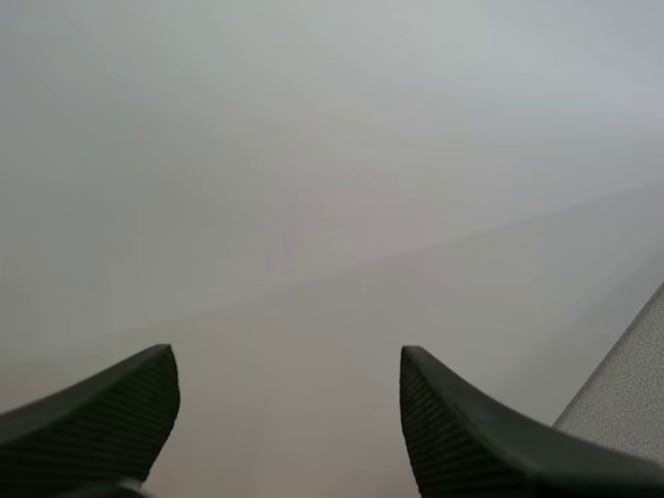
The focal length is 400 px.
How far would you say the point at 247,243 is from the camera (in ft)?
1.212

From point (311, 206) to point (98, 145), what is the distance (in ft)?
0.606

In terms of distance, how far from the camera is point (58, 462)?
6.9 centimetres

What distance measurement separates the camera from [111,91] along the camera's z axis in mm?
317

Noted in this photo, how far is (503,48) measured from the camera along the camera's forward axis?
0.317 meters

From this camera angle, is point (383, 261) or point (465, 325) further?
point (465, 325)

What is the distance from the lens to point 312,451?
0.479 meters

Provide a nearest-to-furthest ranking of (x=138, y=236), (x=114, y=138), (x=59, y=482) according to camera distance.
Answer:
1. (x=59, y=482)
2. (x=114, y=138)
3. (x=138, y=236)

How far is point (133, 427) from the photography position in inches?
3.60

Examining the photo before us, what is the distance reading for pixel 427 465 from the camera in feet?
0.288

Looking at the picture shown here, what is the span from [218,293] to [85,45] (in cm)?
22.9

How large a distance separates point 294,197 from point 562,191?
0.247 meters

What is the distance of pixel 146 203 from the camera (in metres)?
0.350

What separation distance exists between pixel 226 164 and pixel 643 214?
0.395 meters

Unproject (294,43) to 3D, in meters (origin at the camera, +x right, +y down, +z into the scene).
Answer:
(-0.031, -0.163, 0.310)

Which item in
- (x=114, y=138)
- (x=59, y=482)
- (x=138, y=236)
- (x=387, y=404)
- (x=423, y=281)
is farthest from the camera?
(x=387, y=404)

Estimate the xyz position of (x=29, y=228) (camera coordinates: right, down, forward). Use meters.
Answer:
(-0.270, -0.022, 0.353)

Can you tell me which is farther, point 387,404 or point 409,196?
point 387,404

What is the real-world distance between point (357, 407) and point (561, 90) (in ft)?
1.224

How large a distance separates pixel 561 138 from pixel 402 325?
228mm

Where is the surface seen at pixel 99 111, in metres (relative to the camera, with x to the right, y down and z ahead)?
(-0.190, -0.115, 0.322)

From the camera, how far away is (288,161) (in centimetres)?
34.3
